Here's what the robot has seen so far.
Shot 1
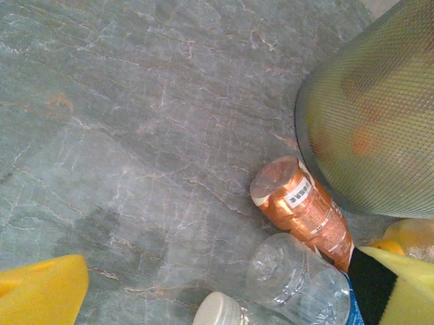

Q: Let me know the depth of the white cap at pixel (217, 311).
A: 200 mm
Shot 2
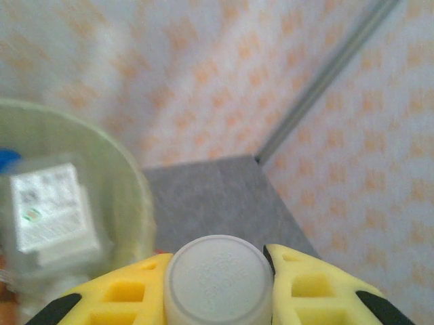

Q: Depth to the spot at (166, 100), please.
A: 515 mm
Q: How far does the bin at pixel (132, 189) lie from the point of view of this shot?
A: 286 mm
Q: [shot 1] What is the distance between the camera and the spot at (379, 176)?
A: 250 mm
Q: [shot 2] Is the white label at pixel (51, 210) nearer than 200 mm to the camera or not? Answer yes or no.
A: no
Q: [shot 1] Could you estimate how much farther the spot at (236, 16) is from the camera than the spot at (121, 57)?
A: 67 mm
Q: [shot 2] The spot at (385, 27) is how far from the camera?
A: 565 mm
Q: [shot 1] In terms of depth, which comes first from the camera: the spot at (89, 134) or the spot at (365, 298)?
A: the spot at (365, 298)
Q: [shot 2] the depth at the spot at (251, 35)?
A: 485 mm
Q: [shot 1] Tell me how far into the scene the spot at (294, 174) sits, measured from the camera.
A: 226 mm
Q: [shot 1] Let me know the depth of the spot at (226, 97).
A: 290 mm
